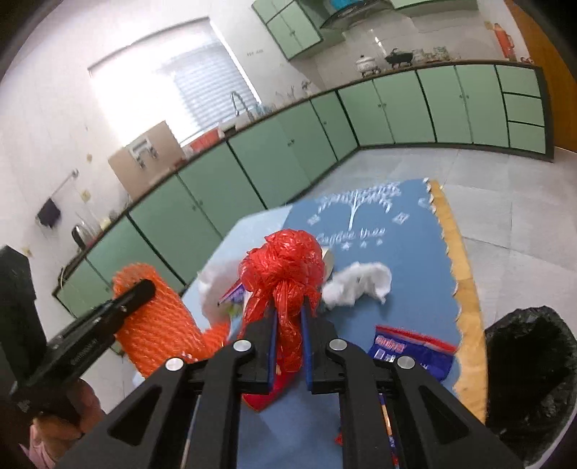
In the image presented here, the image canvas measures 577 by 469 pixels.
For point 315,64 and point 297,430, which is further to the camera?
point 315,64

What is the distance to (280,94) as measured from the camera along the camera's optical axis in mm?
2106

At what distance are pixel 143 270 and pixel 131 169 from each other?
5.321ft

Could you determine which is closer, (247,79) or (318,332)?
(318,332)

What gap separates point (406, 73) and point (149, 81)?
2307 millimetres

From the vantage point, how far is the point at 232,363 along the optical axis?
0.068 meters

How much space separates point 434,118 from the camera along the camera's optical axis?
137.1 centimetres

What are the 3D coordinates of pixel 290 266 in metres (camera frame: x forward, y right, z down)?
(0.122, 0.001, 0.011)

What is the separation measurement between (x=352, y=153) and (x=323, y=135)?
0.487m

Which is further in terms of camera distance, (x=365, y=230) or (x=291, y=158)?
(x=291, y=158)

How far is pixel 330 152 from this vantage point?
2027mm

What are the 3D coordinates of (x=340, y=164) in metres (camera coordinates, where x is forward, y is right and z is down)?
(2.155, 0.540, -0.845)

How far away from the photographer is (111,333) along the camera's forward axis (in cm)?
10.6

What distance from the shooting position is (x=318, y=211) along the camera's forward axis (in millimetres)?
490

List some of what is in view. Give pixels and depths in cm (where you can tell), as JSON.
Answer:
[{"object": "black liner", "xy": [530, 375]}, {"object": "crumpled red plastic bag", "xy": [285, 267], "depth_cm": 12.2}]

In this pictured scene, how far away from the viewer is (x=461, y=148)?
1344 mm

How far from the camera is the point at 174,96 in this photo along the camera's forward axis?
5.001 ft

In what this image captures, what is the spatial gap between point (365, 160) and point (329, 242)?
192.6 centimetres
